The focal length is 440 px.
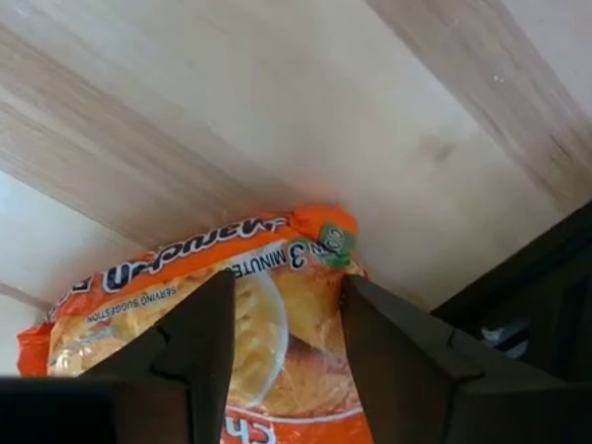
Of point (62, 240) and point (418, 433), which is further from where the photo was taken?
point (62, 240)

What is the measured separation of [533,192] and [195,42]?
0.107 m

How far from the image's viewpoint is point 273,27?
0.321ft

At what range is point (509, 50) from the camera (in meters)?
0.111

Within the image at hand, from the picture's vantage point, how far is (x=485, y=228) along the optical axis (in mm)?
144

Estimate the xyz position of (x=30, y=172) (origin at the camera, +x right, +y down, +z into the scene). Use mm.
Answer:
(-70, -13, 108)

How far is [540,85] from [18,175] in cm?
13.8

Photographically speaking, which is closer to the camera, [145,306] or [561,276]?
[145,306]

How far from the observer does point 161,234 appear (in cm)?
12.7

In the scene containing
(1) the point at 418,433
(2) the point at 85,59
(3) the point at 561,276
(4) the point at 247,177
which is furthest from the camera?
(3) the point at 561,276

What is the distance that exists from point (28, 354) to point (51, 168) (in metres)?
0.058

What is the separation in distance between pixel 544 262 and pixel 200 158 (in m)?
0.111

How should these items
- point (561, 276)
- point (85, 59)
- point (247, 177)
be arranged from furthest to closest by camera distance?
point (561, 276) → point (247, 177) → point (85, 59)

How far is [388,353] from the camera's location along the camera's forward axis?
7.9 cm

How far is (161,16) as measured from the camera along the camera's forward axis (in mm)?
92

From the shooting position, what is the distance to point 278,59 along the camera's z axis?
102mm

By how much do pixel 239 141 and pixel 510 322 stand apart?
10.2 centimetres

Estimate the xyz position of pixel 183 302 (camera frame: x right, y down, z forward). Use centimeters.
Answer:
(-2.2, 1.6, 8.3)

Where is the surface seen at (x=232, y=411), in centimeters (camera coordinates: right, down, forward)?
(-1.7, 5.0, 11.4)

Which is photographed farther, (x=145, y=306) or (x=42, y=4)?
(x=145, y=306)

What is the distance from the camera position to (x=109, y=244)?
0.126 meters

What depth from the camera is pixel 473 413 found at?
0.186ft

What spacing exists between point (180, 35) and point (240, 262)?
5.5cm
